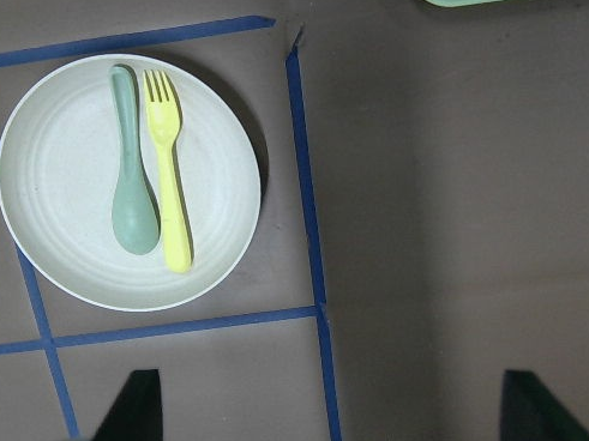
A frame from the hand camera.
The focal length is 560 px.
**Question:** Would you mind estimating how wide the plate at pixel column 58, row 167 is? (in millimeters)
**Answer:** I'd say 202 millimeters.

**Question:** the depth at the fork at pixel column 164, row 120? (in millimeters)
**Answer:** About 421 millimeters from the camera.

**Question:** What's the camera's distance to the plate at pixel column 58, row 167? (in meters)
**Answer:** 0.44 meters.

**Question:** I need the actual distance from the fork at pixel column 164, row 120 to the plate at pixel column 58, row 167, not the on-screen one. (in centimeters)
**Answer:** Around 10 centimeters.

